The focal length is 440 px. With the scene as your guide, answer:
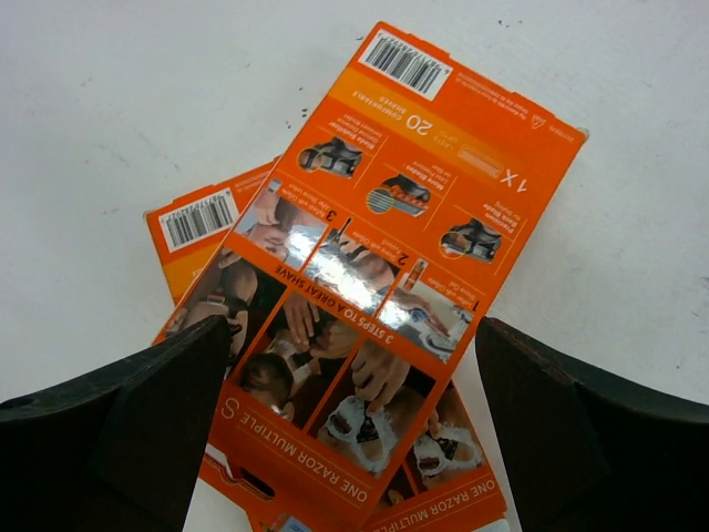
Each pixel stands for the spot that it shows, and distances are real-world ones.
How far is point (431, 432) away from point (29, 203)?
231 mm

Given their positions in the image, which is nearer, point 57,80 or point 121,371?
point 121,371

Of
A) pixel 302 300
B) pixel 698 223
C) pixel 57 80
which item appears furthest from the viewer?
pixel 57 80

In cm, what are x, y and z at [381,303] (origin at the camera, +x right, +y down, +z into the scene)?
(1.1, 1.4, 16.0)

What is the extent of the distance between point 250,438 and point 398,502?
0.218 ft

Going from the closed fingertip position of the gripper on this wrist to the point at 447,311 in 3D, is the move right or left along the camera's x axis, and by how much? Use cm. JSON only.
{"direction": "right", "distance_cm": 3.8}

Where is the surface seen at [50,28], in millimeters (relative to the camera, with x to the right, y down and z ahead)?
(-170, -133, 243)

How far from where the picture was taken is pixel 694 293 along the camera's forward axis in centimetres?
20.4

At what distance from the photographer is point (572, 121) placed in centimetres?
22.0

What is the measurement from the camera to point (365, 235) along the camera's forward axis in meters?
0.165

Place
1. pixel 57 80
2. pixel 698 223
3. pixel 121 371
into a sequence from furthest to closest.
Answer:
1. pixel 57 80
2. pixel 698 223
3. pixel 121 371

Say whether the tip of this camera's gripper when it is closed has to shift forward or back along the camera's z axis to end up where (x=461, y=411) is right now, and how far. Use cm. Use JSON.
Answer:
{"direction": "forward", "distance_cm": 2.9}

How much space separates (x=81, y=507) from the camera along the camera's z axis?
72 mm

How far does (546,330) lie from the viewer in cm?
20.5

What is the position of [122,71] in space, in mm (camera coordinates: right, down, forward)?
(-126, -106, 236)

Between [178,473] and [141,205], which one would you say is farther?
[141,205]

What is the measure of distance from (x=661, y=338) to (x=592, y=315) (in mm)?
33

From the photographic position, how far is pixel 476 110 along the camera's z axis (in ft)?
0.565

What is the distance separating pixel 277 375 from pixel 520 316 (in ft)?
0.388

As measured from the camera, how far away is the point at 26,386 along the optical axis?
21.1 centimetres

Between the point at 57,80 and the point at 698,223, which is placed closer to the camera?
the point at 698,223

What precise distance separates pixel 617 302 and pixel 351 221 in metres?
0.136

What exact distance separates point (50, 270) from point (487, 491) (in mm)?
231

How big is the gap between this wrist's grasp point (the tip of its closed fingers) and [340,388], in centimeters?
2.6

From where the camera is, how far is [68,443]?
6.8 cm

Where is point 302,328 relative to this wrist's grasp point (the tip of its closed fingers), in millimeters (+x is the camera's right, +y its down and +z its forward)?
(-15, 5, 9)

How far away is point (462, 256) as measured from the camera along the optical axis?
163 mm
